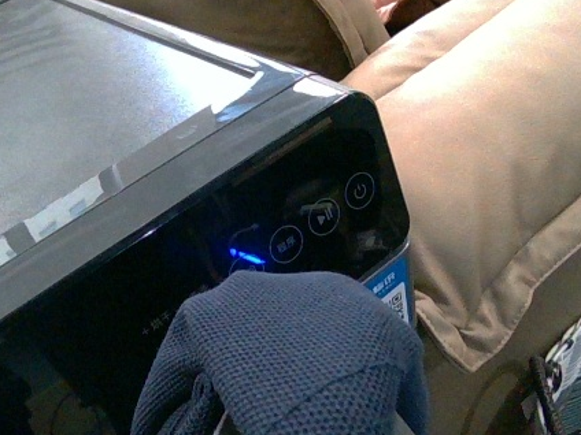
How far does the spot at (463, 38) lie from the point of view of this shot?
(A) 105.7 cm (B) 55.9 cm (C) 199.8 cm
B

In three-dimensional space, how far apart are the clothes at pixel (293, 353) and the spot at (510, 181)?
(A) 24.1 cm (B) 14.9 cm (C) 38.8 cm
C

From the camera's viewpoint, is the spot at (210, 175) closer in than the clothes at pixel (293, 353)?
(A) No (B) Yes
A

